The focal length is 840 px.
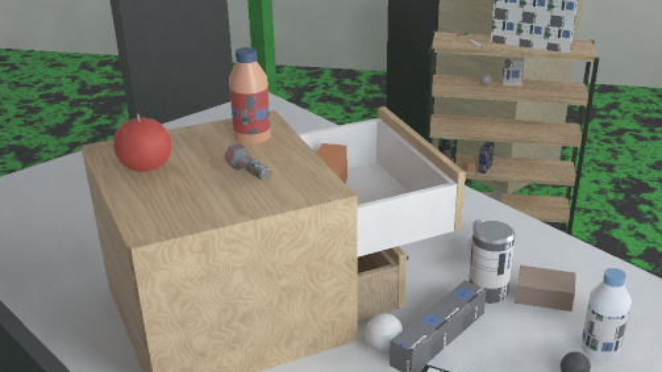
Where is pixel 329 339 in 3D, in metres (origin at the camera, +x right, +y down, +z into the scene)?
(-0.002, 0.228, 1.233)

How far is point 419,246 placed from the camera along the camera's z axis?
4.859 ft

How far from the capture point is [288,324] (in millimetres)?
1186

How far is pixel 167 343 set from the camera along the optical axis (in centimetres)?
111.5

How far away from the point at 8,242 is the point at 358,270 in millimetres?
624

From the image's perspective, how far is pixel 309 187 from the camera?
1.16m

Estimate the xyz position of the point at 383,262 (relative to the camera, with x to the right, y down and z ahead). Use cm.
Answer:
(8.1, 11.8, 128.8)

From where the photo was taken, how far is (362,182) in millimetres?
1407

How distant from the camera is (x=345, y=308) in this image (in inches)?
47.94

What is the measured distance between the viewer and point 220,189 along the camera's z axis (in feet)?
3.79

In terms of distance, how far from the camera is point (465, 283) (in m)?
1.30
